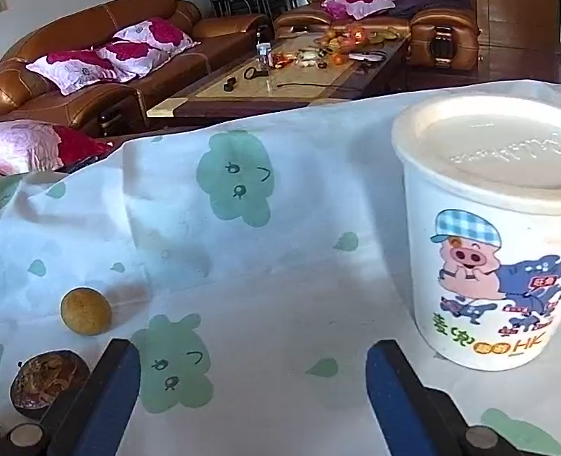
Checking the spot at pixel x=32, y=28 against the spot at pixel x=235, y=413, the farther from the camera turns out to be the spot at pixel x=32, y=28.
A straight line from the spot at pixel x=32, y=28 to the white lidded mug near x=513, y=234 would be 125.1 inches long.
Straight-line distance, the spot at pixel x=235, y=413 to the spot at pixel x=541, y=259: 5.3 inches.
Of the spot at pixel x=305, y=15 and the white lidded mug near x=513, y=234, the one farther from the camera is the spot at pixel x=305, y=15.
